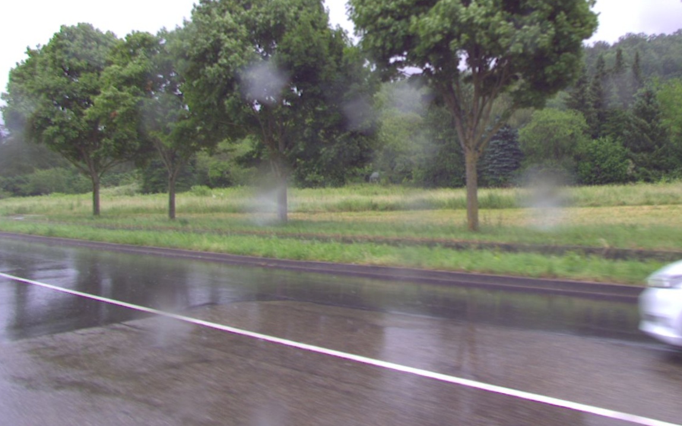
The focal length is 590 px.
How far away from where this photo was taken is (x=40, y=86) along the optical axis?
3574cm

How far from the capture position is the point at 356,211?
38840 millimetres

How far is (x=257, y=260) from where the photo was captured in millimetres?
15425

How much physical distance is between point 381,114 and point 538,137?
4569cm

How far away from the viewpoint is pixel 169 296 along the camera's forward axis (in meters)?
32.3

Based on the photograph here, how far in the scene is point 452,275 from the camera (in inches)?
446

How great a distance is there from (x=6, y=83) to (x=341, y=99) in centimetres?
2325

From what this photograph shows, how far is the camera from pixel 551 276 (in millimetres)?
10167

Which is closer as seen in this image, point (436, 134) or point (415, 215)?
point (415, 215)

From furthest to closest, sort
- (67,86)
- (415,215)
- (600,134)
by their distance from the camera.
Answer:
(600,134) > (67,86) > (415,215)

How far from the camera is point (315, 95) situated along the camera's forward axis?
2291 cm

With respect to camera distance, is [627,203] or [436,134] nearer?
[627,203]

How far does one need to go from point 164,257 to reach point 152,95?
47.4ft

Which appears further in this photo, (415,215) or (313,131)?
(415,215)

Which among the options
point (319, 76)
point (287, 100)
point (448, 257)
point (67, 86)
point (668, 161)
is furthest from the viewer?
point (668, 161)

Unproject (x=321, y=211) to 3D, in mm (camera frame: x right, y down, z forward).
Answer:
(-1221, -88, 39839)

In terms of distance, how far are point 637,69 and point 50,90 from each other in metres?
62.1

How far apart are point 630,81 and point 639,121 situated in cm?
985

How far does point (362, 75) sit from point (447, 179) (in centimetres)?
5323

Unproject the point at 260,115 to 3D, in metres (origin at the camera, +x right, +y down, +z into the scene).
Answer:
(-3.56, -4.31, 27.48)

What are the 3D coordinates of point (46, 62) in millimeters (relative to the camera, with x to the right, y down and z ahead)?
(-17532, -8833, 37912)

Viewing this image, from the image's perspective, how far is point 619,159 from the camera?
61.1 m

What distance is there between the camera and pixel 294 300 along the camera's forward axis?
25.4 m
